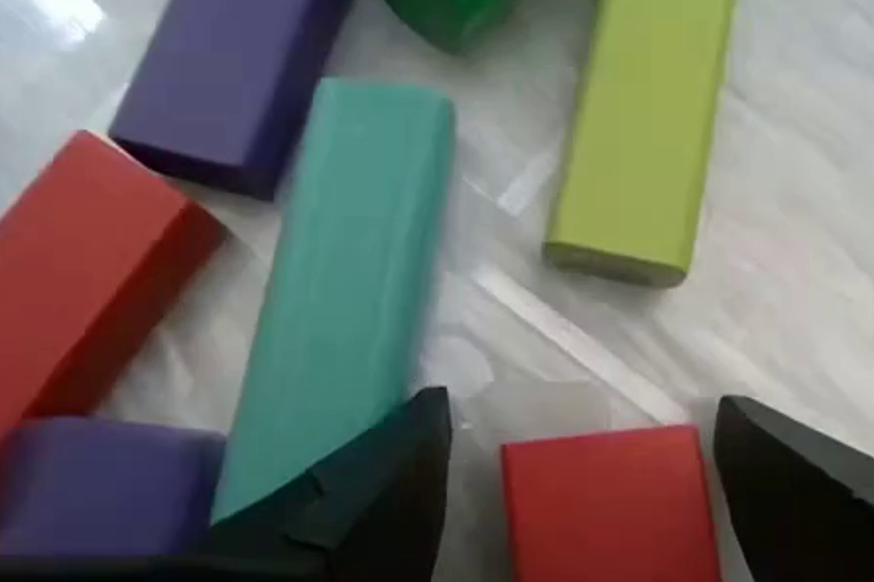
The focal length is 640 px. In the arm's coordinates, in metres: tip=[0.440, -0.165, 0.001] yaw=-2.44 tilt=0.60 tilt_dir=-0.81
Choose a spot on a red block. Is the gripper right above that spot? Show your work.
Red block: pixel (609, 549)
Going straight down, the gripper lands at: (585, 421)
Error right in the picture ≈ 0.002 m
Error up in the picture ≈ -0.020 m
Picture right, in the arm's axes = (cos(yaw), sin(yaw)) = (cos(-2.44), sin(-2.44)) = (-0.764, -0.645)
Picture up, in the arm's axes = (-sin(yaw), cos(yaw)) = (0.645, -0.764)
Move = error right × picture right + error up × picture up = 0.002 × (-0.764, -0.645) + (-0.020) × (0.645, -0.764) = (-0.014, 0.014) m
Target = tip + move = (0.440, -0.165) + (-0.014, 0.014) = (0.426, -0.151) m
Distance to move = √((-0.014)² + 0.014²) = 0.01980 m
Lined up (within 0.02 m)? 0.01980 < 0.02, so yes
